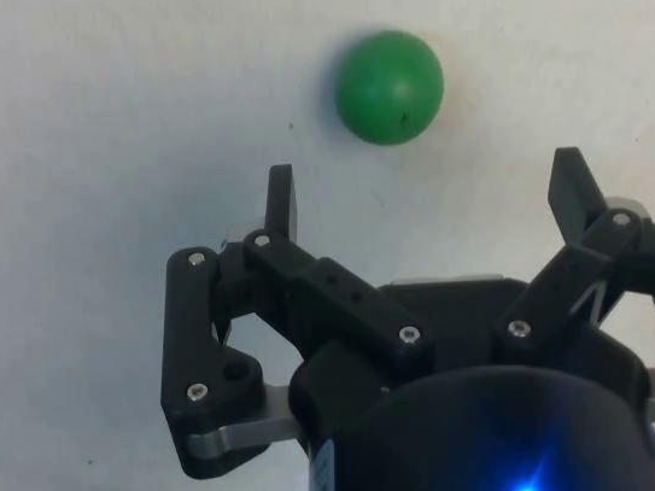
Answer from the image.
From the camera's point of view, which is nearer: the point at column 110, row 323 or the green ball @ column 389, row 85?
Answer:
The green ball @ column 389, row 85.
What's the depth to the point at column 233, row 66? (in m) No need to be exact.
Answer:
Approx. 0.32 m.
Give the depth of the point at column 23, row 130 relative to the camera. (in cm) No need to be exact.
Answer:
Approx. 34 cm.
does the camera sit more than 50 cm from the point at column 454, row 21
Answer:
Nope.
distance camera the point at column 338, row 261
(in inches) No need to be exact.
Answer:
Approx. 15 in.
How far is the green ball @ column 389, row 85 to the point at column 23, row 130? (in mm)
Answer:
Approx. 171 mm.
